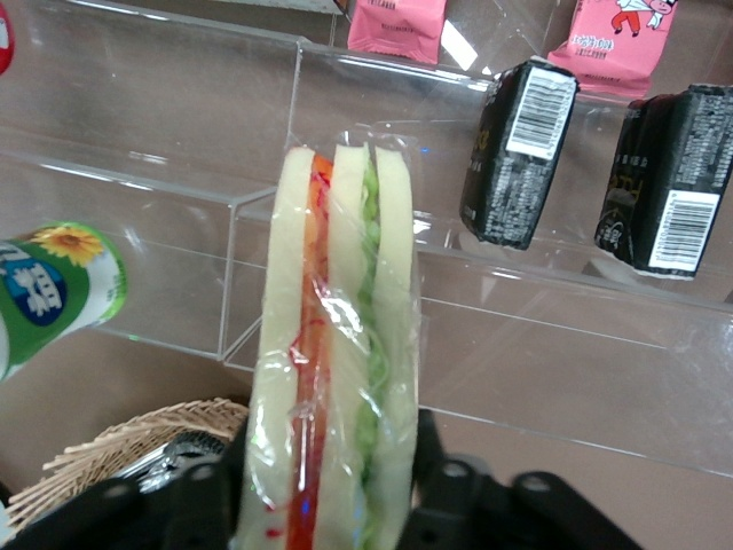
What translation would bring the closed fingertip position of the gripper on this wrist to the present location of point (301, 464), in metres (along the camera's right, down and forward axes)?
(-0.008, -0.006, -0.045)

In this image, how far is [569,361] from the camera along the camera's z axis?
0.195 meters

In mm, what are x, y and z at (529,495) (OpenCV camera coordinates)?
(34, 48, 95)

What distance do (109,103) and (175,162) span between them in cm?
5.8

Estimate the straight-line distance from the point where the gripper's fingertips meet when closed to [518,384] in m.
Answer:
0.090

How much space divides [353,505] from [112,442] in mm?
384

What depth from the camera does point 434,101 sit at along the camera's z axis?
0.286 m

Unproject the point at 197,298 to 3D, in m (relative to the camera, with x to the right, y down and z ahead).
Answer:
(-0.082, 0.011, 0.207)

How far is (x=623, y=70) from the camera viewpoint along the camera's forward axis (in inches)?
9.24

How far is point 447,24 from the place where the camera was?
292 mm

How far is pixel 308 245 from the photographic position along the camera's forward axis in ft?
0.438

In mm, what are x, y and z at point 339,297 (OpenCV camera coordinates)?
(-9, 6, 128)

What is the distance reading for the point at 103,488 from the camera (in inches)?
3.97

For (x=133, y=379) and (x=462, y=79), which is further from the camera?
(x=133, y=379)

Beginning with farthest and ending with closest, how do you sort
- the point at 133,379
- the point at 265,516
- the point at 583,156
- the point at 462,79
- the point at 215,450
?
the point at 133,379, the point at 215,450, the point at 583,156, the point at 462,79, the point at 265,516

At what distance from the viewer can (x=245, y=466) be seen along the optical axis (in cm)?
11.0

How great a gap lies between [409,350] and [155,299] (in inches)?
5.53

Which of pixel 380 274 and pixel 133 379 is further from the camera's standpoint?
pixel 133 379

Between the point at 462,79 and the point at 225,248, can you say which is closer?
the point at 225,248

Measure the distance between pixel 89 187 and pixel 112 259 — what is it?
0.114 ft

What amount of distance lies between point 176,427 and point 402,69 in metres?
0.325

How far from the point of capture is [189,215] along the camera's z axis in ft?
0.646

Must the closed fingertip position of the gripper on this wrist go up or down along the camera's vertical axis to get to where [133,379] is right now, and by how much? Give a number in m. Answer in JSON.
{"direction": "down", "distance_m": 0.042}

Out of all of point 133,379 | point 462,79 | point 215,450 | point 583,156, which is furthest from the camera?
point 133,379

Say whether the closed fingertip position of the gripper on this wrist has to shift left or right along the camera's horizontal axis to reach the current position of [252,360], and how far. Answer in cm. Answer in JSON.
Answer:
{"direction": "left", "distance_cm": 4.9}

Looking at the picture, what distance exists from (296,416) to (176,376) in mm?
324

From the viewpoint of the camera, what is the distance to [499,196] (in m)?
0.183
